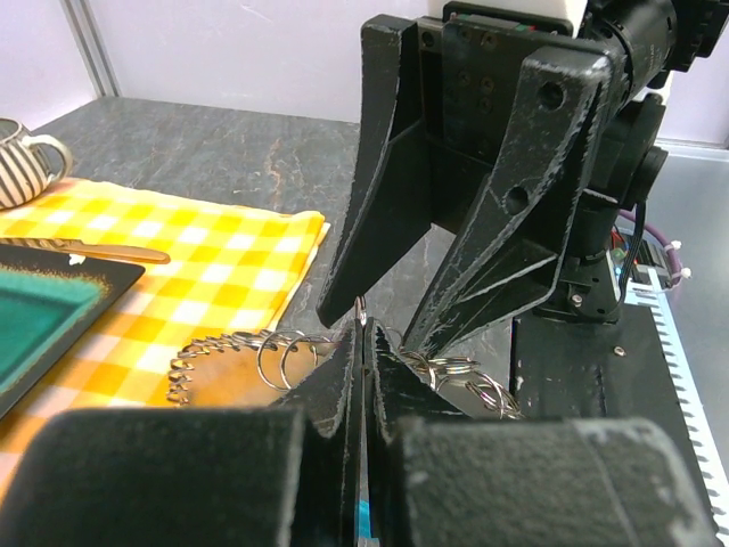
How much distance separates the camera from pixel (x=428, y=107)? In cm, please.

18.3

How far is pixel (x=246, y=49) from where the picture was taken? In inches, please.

27.3

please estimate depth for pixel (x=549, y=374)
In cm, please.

33.4

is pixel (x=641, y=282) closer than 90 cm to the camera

yes

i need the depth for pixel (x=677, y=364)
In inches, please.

13.4

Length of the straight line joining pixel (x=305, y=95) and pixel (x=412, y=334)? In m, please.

0.641

